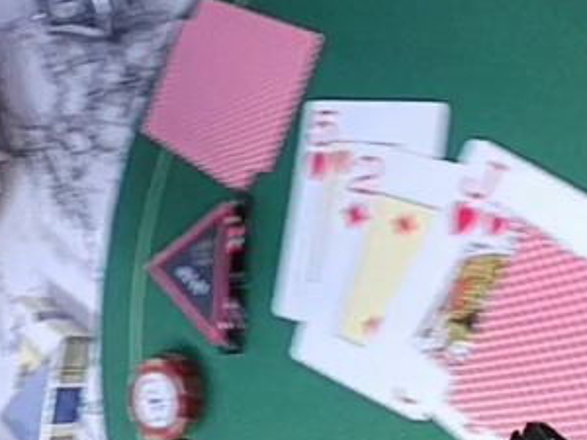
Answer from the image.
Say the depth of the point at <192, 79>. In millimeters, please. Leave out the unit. 325
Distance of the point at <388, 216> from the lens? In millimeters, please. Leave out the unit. 243
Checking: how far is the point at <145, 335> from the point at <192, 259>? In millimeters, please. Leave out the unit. 61
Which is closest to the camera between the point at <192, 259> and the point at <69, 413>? point at <192, 259>
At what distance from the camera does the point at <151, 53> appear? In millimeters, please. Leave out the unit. 357
